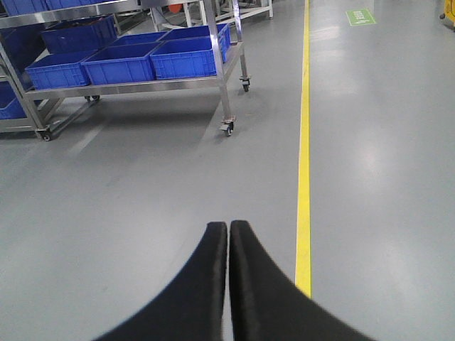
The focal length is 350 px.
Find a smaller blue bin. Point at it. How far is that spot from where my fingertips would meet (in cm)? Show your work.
Where the fingertips would meet: at (227, 246), depth ≈ 12.0 cm
Smaller blue bin: at (84, 35), depth ≈ 257.5 cm
Forward = object depth - fingertip depth = 257.5 - 12.0 = 245.5 cm
Right of the fingertips ≈ -103.4 cm
Down from the fingertips ≈ -93.1 cm
Total distance = √(forward² + right² + down²) = √(245.5² + (-103.4)² + (-93.1)²) = 282.2 cm
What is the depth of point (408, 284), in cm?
121.5
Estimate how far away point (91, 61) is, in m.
2.393
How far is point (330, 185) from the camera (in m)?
1.719
